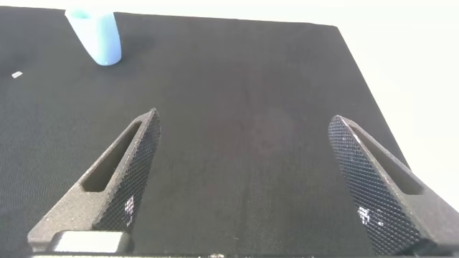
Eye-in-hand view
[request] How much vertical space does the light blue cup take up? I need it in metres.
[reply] 0.101 meters
